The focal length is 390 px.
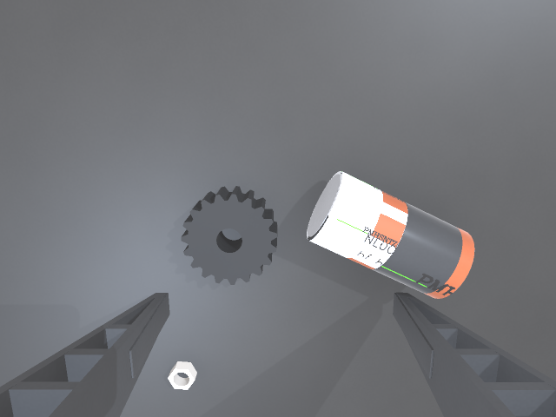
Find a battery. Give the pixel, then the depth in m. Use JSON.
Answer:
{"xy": [391, 236], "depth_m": 0.122}

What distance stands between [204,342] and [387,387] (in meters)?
0.080

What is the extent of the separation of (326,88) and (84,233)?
105mm

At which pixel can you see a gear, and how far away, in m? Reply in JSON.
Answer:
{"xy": [226, 250], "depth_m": 0.139}

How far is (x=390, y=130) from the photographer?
0.139 meters

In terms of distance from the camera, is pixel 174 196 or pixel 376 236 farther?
pixel 174 196

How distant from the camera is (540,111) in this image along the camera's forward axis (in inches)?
5.41

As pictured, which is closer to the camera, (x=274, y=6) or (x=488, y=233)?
(x=274, y=6)

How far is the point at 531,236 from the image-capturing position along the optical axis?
0.490ft

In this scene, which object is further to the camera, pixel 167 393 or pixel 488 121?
pixel 167 393

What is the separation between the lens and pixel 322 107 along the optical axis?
13.7 cm

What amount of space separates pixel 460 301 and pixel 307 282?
0.062 m

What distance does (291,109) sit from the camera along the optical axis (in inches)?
5.41

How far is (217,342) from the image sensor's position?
161mm

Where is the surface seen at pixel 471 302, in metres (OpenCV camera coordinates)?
(0.078, 0.038, 0.157)

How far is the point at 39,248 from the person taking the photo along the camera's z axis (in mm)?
151

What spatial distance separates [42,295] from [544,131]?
20.0 centimetres

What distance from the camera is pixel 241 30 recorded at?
13.1cm

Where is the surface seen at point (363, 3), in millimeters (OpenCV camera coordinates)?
(28, -67, 129)

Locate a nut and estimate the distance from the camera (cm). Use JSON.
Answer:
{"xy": [180, 380], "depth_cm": 16.4}
